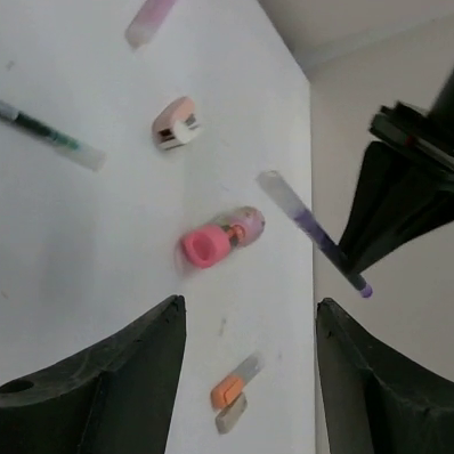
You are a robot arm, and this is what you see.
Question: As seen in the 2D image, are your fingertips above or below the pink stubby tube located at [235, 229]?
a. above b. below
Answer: b.

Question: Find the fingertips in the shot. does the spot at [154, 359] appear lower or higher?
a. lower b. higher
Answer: a.

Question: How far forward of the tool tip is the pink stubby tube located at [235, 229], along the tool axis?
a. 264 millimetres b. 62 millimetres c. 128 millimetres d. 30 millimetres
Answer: a.

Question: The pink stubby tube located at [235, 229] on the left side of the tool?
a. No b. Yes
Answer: b.

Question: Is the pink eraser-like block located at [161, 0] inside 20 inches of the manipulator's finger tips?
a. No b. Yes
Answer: b.

